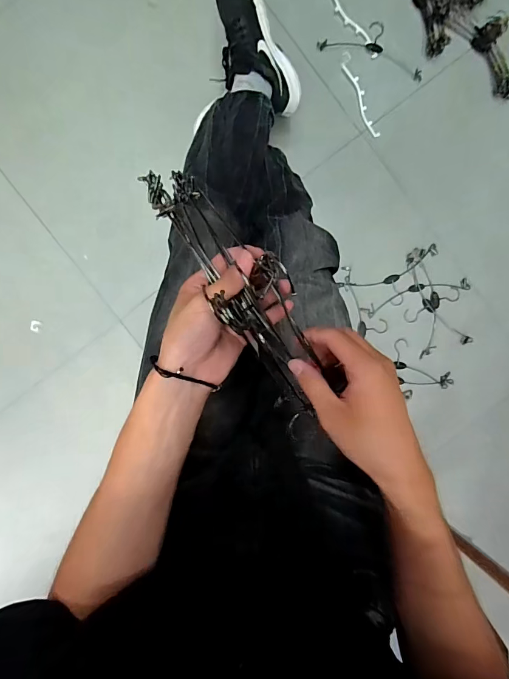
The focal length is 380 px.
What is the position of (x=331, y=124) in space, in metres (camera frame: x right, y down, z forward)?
(0.193, -0.537, 0.939)

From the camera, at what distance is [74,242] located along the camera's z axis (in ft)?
3.096

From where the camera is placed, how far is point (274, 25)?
3.016 feet

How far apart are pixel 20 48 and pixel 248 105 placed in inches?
26.64

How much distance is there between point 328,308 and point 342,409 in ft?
0.808

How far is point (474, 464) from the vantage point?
1001mm

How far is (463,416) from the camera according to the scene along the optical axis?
0.974 metres

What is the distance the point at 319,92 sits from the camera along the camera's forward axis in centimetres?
93.1

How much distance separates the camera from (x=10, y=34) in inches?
37.49

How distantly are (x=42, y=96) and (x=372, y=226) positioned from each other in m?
0.890

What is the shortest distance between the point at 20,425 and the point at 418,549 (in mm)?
944

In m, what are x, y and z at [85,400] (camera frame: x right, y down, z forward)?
(-0.442, 0.160, 0.986)

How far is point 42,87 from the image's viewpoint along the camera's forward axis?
94.5 centimetres

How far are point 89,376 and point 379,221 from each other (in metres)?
0.844

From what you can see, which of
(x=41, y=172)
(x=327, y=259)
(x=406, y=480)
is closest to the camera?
(x=406, y=480)

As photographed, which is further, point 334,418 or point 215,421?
point 215,421

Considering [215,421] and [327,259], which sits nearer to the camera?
[215,421]

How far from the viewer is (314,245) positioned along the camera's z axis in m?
0.561

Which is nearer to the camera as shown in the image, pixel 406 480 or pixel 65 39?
pixel 406 480

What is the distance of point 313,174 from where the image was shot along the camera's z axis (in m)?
0.944

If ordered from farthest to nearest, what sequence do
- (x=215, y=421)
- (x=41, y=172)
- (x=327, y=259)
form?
(x=41, y=172)
(x=327, y=259)
(x=215, y=421)

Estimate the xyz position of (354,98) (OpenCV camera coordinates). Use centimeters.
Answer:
(24.8, -59.7, 93.4)

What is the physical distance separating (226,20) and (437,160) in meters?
0.604
